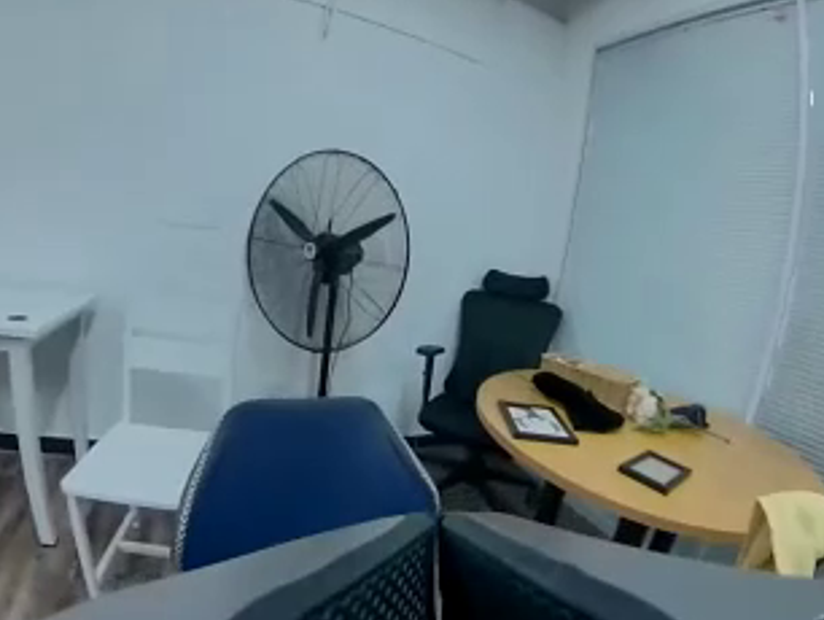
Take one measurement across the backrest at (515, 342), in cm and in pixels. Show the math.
Physical size: about 46.0 cm
Opposite edges: (459, 330), (548, 349)
Size in the image = sqrt((548 - 459)^2 + (349 - 330)^2) = 91 px
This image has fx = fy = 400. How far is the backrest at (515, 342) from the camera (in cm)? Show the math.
Depth = focal length * physical size / size in the image = 400 * 46.0 / 91 = 202.2 cm
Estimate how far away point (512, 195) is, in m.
2.124
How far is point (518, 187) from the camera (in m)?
2.125
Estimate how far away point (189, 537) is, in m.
0.469
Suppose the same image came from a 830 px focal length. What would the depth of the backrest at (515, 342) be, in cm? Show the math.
Depth = focal length * physical size / size in the image = 830 * 46.0 / 91 = 419.6 cm
